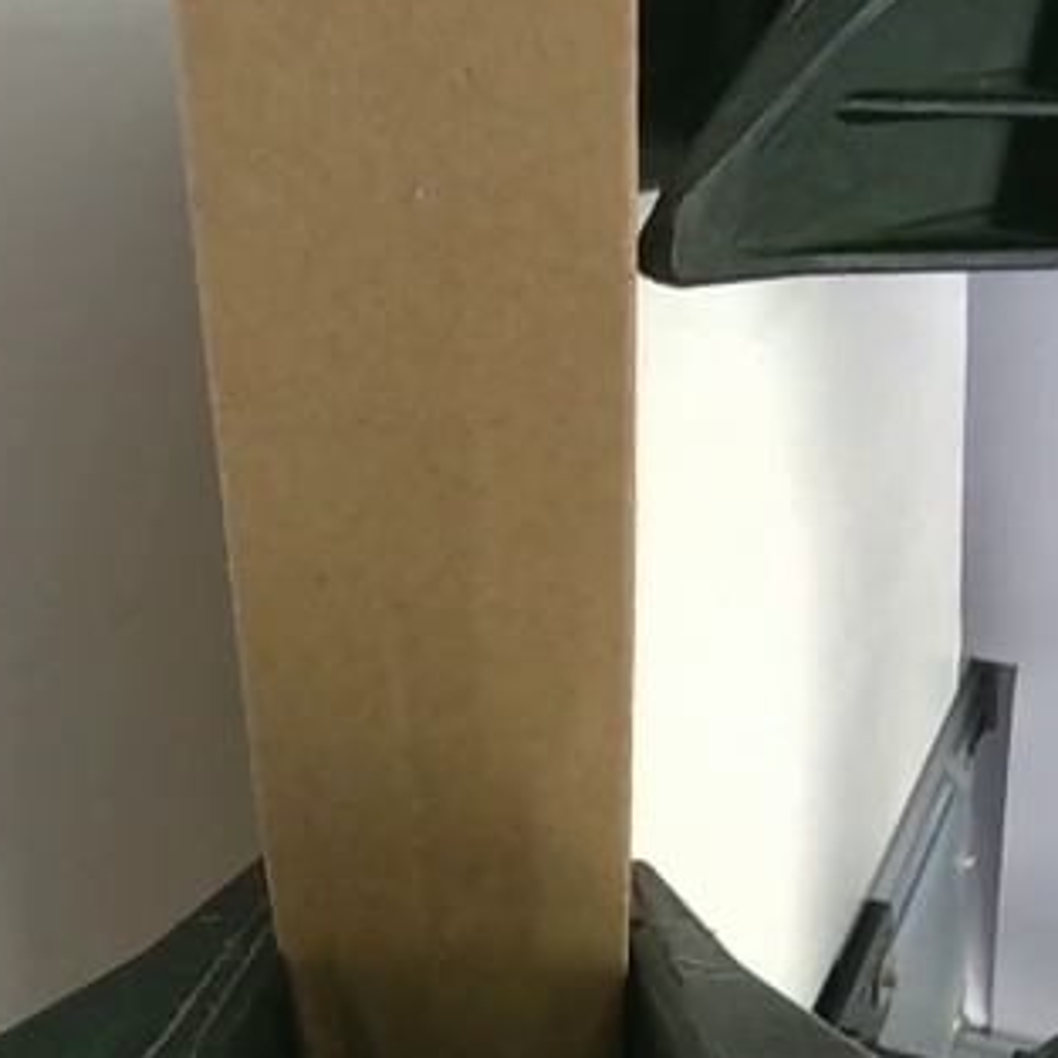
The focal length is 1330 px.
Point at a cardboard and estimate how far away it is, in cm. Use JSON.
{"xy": [407, 72], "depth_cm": 8.2}
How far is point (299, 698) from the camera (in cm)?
9.8
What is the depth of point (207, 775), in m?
0.194
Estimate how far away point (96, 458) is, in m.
0.167
